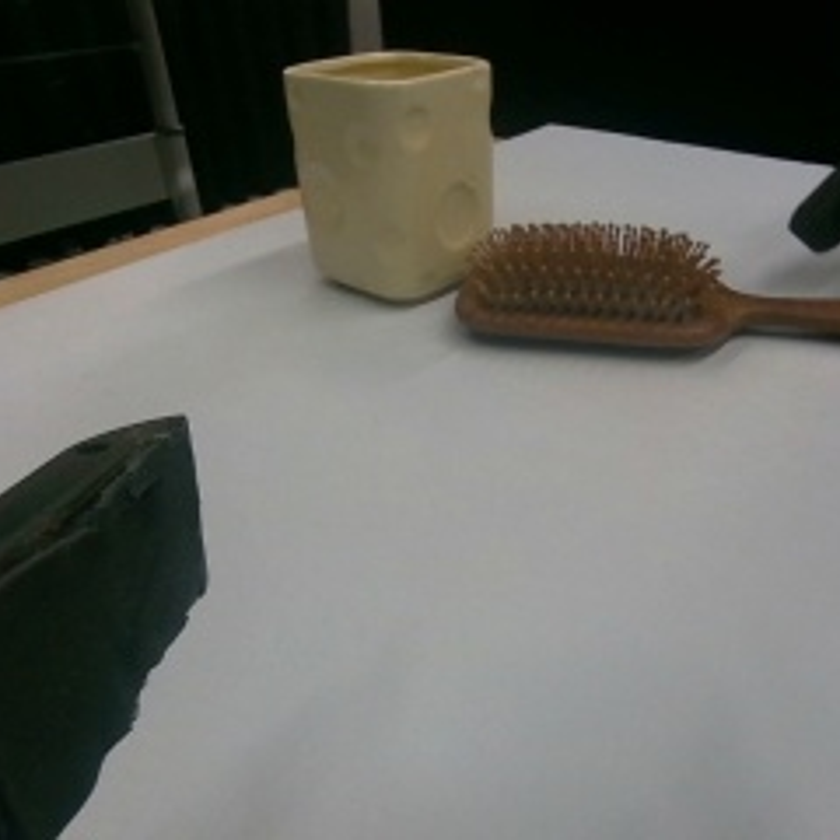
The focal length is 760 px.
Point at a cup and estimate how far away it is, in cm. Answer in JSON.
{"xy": [386, 110], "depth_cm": 33.9}
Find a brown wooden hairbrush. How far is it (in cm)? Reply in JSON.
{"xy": [572, 281], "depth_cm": 34.5}
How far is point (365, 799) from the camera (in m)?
0.176
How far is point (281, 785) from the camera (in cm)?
17.8
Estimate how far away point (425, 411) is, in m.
0.314
